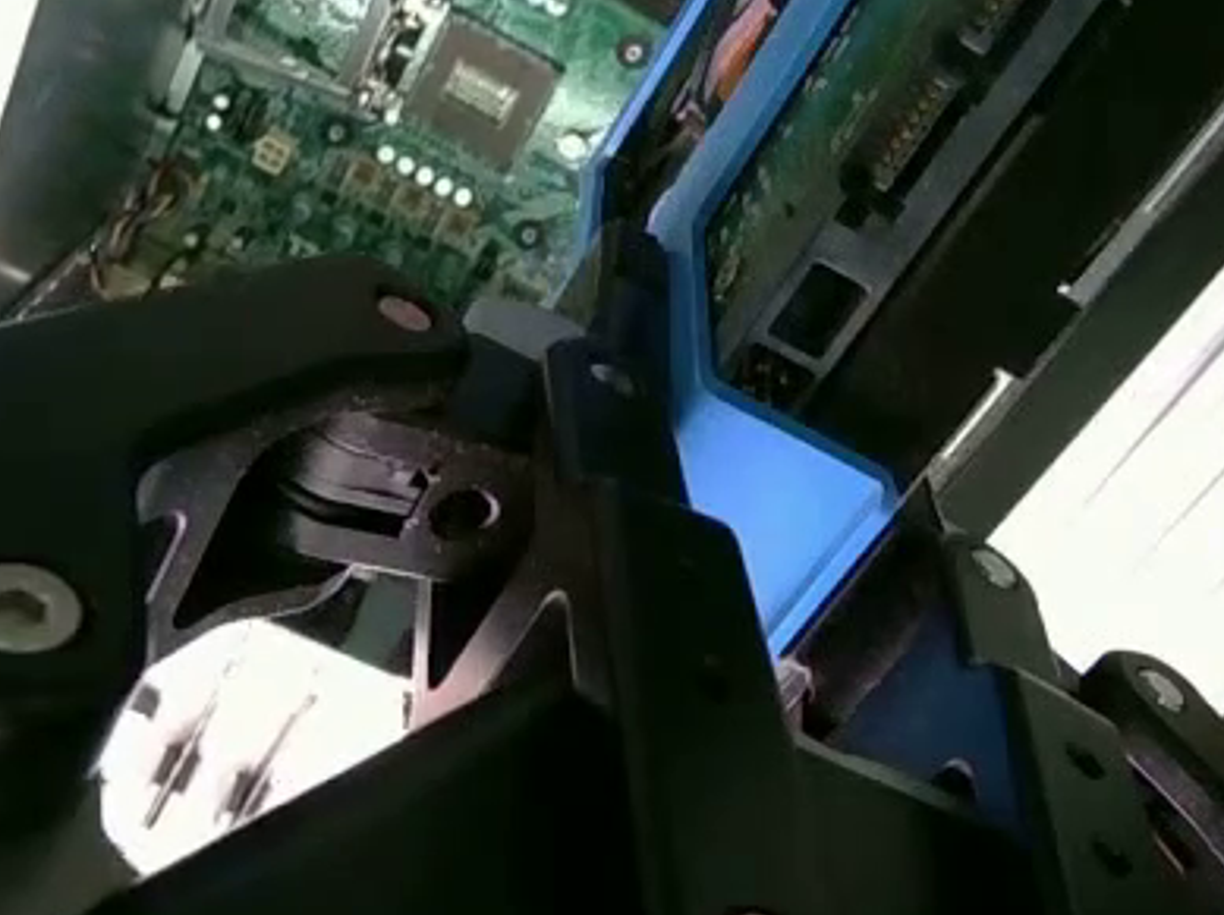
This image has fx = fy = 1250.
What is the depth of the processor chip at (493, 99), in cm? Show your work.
True size ~ 4.0 cm
Edges: (427, 64), (535, 122)
Size in the image = sqrt((535 - 427)**2 + (122 - 64)**2) = 123 px
Distance from the camera = focal length * true size / size in the image = 1250 * 4.0 / 123 = 40.7 cm
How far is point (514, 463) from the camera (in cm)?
11.2
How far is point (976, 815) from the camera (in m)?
0.094
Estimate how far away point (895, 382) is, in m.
0.135
